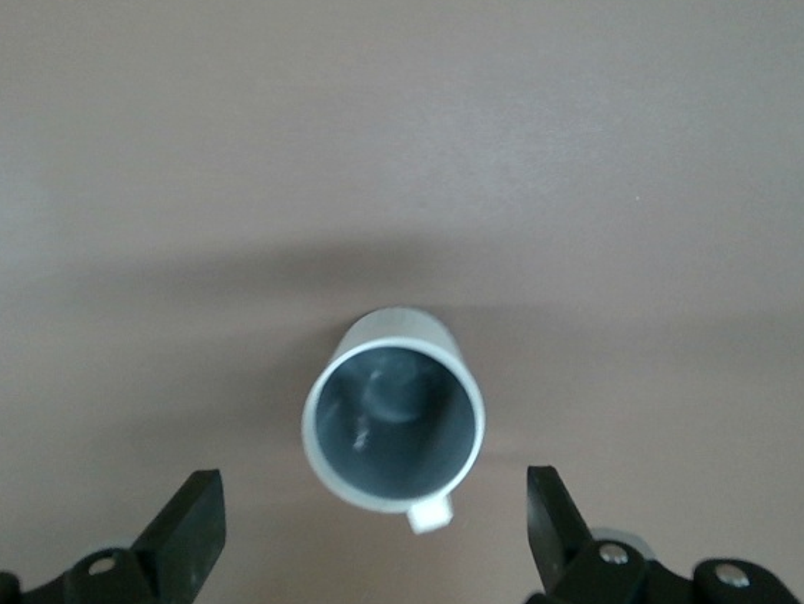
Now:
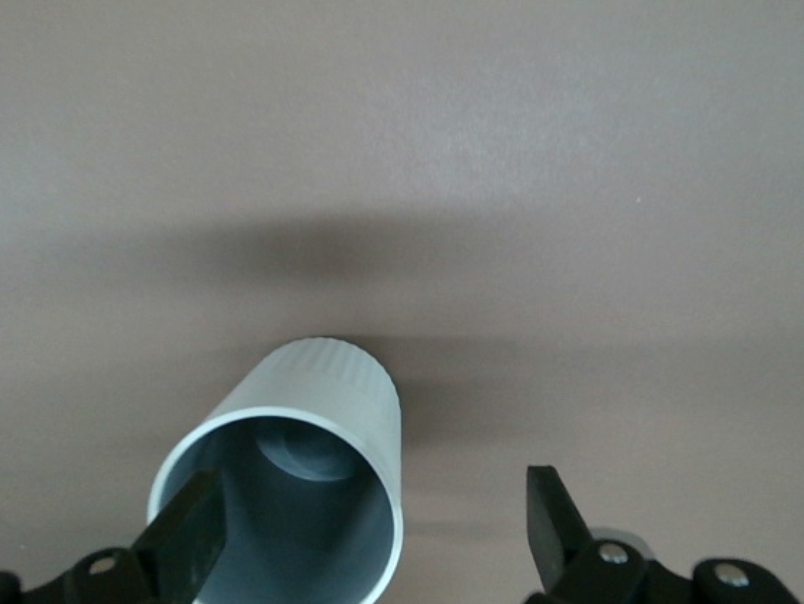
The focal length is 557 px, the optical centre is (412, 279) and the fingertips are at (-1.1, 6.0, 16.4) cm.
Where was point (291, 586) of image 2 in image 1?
[391, 483]
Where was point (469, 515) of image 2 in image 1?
[510, 446]
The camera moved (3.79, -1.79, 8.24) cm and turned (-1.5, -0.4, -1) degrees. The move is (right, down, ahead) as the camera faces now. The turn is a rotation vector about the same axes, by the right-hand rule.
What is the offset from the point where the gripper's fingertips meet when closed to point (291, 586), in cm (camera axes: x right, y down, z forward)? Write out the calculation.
Match in image 1: (391, 483)
Lens distortion: small
With the camera's turn undone = (391, 483) rotated by (1.5, 0.4, 1) degrees = (392, 466)
Parallax in y = 466 - 586 = -120 px
Pixels from centre = 466 - 279 = 187 px
Depth = (focal length · move down - pixels from centre · move ahead) / parallax = (557 · (-1.79) - 187 · 8.24) / (-120) = (-997.03 - 1540.88) / (-120) = -2537.91 / (-120) = 21.1 cm
Right of the camera = (x - centre x) · depth / focal length = (291 - 412) · 21.1 / 557 = -4.6 cm
Down from the camera = (y - centre y) · depth / focal length = (586 - 279) · 21.1 / 557 = 11.6 cm
Offset = (right, down, depth) - fingertips = (-4.6, 11.6, 21.1) - (-1.1, 6.0, 16.4) = (-3.5, 5.6, 4.7) cm
Would the fingertips close on that exact spot? no
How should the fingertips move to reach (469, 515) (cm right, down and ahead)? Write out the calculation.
Match in image 1: (510, 446)
Lens distortion: small
With the camera's turn undone = (510, 446) rotated by (1.5, 0.4, 1) degrees = (510, 432)
Parallax in y = 432 - 515 = -83 px
Pixels from centre = 432 - 279 = 153 px
Depth = (focal length · move down - pixels from centre · move ahead) / parallax = (557 · (-1.79) - 153 · 8.24) / (-83) = (-997.03 - 1260.72) / (-83) = -2257.75 / (-83) = 27.2 cm
Right of the camera = (x - centre x) · depth / focal length = (469 - 412) · 27.2 / 557 = 2.8 cm
Down from the camera = (y - centre y) · depth / focal length = (515 - 279) · 27.2 / 557 = 11.5 cm
Offset = (right, down, depth) - fingertips = (2.8, 11.5, 27.2) - (-1.1, 6.0, 16.4) = (3.9, 5.5, 10.8) cm
Would the fingertips close on that exact spot? no
